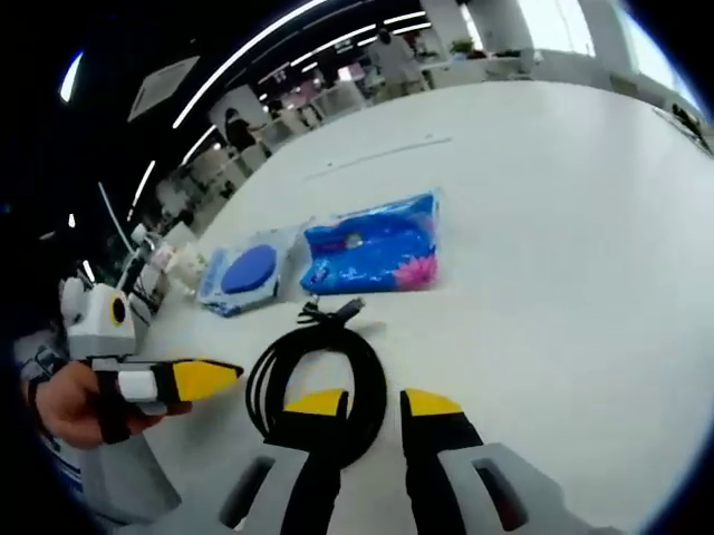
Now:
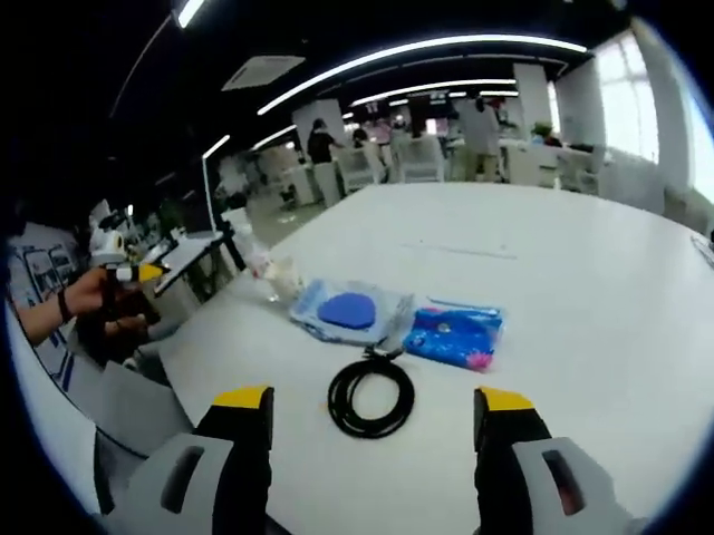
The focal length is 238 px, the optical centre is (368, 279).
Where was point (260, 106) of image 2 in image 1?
[173, 120]
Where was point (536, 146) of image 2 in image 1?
[458, 63]
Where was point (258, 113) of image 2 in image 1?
[173, 127]
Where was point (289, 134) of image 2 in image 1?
[212, 135]
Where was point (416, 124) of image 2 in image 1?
[328, 76]
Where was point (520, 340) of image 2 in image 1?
[481, 222]
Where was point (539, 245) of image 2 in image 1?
[475, 121]
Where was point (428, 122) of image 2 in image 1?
[341, 70]
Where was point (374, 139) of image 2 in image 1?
[291, 106]
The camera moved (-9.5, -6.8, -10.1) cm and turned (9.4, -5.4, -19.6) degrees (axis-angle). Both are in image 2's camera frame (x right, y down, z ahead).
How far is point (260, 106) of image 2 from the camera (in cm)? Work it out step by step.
Same point in image 1: (173, 120)
Lens distortion: too large to triangulate
Estimated depth: about 345.7 cm
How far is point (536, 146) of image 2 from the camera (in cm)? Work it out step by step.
Same point in image 1: (458, 63)
Lens distortion: too large to triangulate
Estimated depth: about 208.5 cm
